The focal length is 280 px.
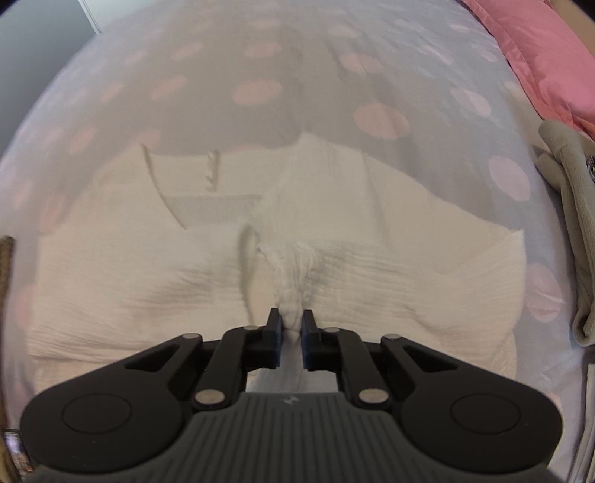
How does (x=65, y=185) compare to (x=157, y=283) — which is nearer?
(x=157, y=283)

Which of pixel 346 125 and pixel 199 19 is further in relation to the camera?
pixel 199 19

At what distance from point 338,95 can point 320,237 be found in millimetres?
221

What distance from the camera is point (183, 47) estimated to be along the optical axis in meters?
0.471

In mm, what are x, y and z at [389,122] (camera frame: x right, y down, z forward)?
(120, -161, 314)

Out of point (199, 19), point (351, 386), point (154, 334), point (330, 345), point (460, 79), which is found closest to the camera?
point (351, 386)

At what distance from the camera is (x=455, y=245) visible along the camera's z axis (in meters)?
0.244

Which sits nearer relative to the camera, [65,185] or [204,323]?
[204,323]

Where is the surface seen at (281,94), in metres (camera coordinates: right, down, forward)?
(-0.019, -0.220, 0.351)

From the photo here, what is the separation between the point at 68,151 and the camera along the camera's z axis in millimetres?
370

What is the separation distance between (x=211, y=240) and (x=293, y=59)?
1.135 feet

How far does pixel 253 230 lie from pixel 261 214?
1.9cm

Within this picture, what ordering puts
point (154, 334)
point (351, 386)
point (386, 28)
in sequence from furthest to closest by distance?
point (386, 28) → point (154, 334) → point (351, 386)

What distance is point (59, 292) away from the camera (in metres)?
0.256

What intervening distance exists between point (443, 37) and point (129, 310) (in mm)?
768

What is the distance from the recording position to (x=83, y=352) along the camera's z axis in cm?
22.3

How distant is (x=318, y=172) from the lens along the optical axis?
0.946 feet

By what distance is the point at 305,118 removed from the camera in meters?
0.326

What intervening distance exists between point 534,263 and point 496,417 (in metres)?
0.291

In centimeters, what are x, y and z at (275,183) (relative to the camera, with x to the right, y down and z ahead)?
(-2.0, -7.0, 28.7)

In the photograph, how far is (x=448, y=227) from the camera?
25.2 cm

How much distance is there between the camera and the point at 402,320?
0.176 m

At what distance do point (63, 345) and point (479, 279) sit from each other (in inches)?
16.71
